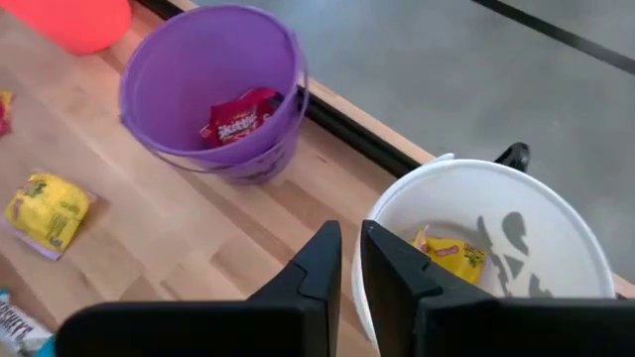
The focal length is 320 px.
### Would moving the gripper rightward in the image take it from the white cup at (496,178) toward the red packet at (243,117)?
no

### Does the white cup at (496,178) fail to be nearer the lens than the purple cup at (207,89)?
no

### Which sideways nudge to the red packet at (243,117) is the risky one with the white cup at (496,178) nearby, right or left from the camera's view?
right

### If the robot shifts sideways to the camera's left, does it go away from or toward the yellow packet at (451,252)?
away from

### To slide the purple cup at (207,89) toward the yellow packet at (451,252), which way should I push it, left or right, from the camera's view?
right

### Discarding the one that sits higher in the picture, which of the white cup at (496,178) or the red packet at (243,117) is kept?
the white cup

